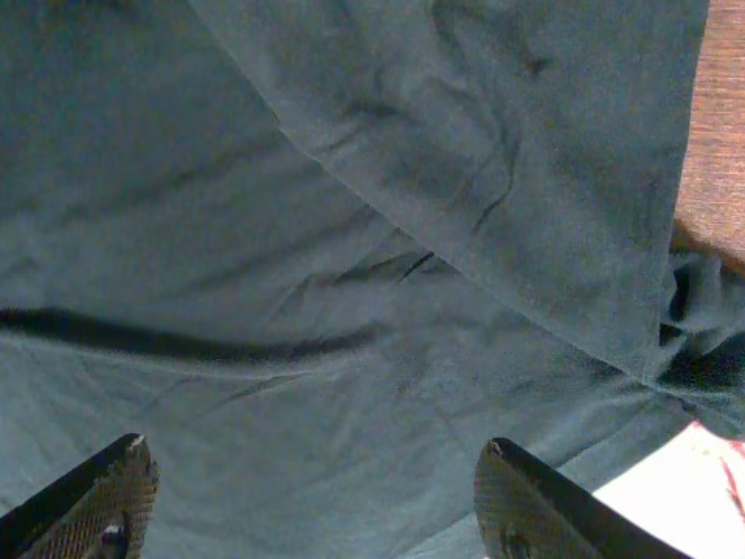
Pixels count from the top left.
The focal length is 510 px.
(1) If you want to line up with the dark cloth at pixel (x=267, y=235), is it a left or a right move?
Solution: Left.
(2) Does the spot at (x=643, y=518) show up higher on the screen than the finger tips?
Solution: No.
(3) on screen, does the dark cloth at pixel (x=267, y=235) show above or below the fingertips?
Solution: Above.
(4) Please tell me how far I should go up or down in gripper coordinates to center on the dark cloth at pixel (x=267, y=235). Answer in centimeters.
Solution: 3.0 cm down.
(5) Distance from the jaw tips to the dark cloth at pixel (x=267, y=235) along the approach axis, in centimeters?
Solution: Roughly 21.1 cm.
